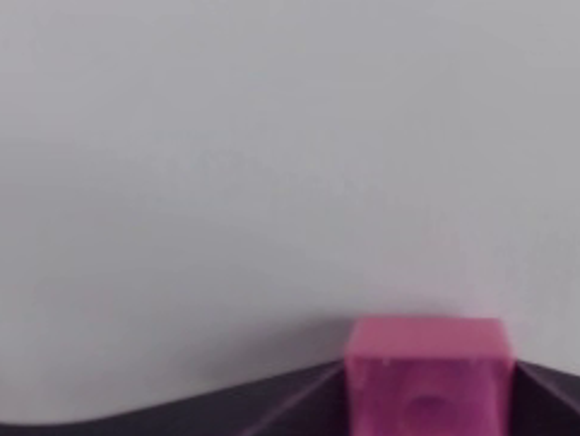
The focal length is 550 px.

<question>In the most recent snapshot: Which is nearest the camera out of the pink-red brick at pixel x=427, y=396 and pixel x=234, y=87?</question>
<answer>the pink-red brick at pixel x=427, y=396</answer>
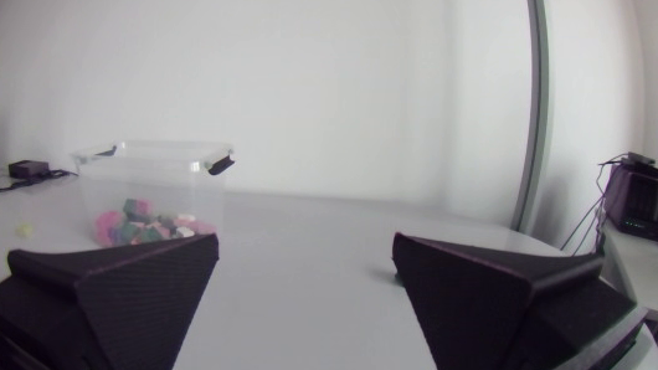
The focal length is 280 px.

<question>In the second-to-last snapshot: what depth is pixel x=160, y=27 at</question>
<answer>12 cm</answer>
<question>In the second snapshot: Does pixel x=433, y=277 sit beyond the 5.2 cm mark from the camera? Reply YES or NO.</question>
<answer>YES</answer>
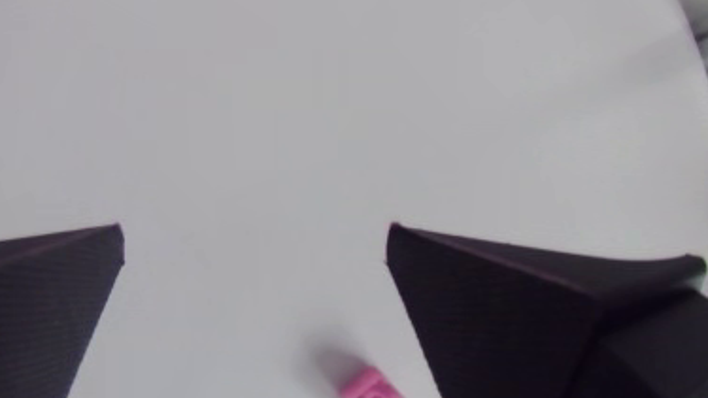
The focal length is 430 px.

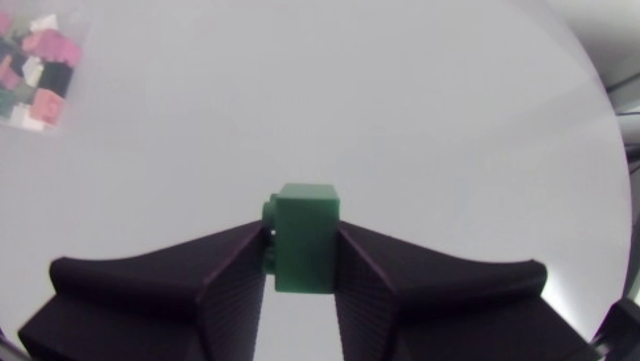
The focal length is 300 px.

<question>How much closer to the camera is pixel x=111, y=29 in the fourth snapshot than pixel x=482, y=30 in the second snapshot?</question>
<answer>48 cm</answer>
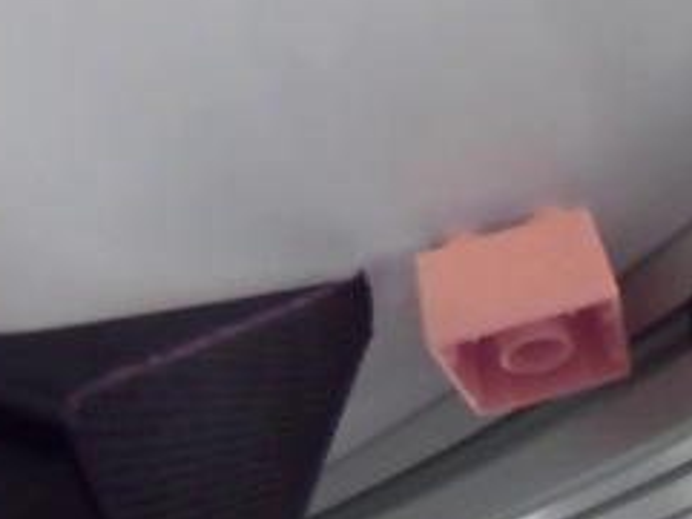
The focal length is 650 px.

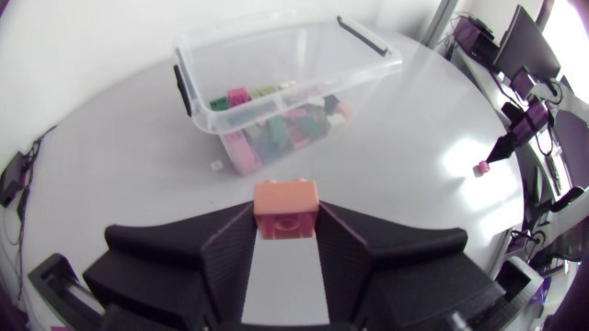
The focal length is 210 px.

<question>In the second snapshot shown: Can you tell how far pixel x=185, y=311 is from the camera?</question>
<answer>8 cm</answer>
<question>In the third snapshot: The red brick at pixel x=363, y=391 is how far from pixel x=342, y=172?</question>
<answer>15 cm</answer>
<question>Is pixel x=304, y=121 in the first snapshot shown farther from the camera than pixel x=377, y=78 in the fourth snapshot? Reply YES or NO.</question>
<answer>NO</answer>
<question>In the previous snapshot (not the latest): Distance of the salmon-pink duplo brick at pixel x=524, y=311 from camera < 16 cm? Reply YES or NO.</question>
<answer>YES</answer>
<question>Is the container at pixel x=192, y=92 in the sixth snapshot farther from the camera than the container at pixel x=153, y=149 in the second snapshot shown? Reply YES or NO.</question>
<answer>NO</answer>
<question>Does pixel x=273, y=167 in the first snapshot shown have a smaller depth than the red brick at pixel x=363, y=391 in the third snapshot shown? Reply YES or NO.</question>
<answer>YES</answer>
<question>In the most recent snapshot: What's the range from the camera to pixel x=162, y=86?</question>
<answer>42 cm</answer>
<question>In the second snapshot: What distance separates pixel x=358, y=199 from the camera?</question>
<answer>83 cm</answer>
